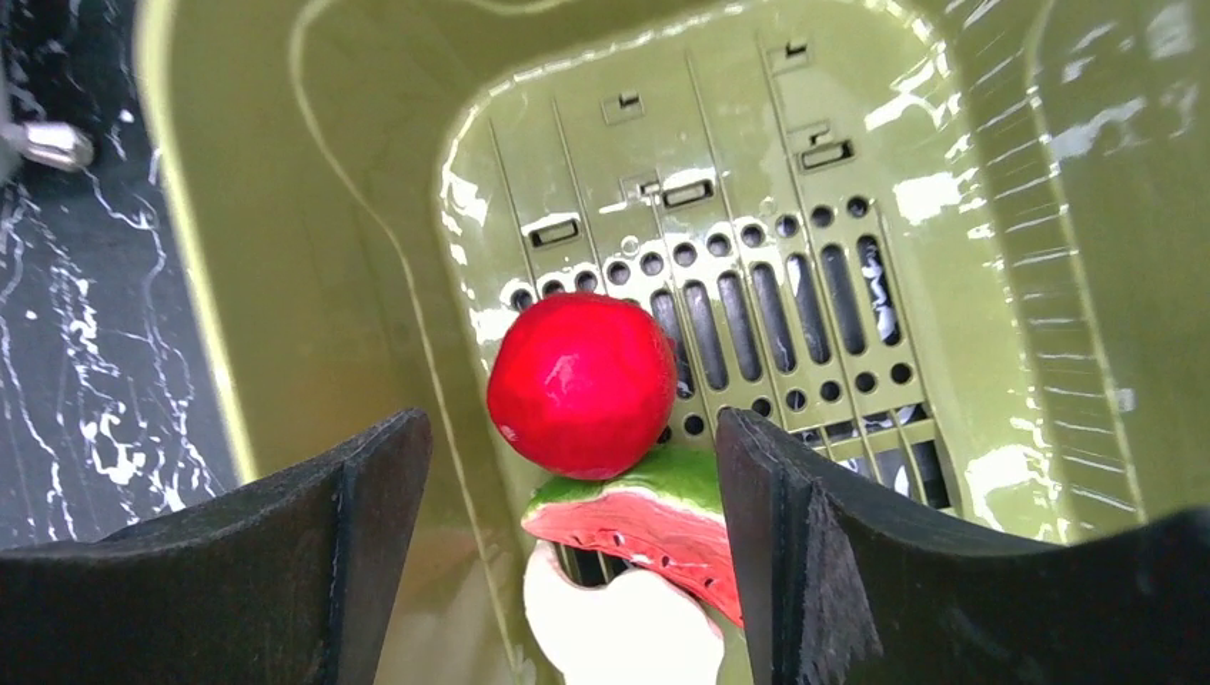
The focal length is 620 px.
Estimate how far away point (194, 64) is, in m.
0.16
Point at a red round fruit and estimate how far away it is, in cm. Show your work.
Location: (582, 383)
Endpoints: (496, 358), (671, 411)
Size in pixels = √((671 − 496)² + (411 − 358)²) = 183 px
Actual size ≈ 6.9 cm
Depth = focal length × actual size ÷ size in pixels = 620 × 6.9 ÷ 183 = 23.4 cm
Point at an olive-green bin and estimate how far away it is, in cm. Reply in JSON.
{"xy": [357, 214], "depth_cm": 22.6}
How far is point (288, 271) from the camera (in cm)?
18.2
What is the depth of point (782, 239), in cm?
27.9
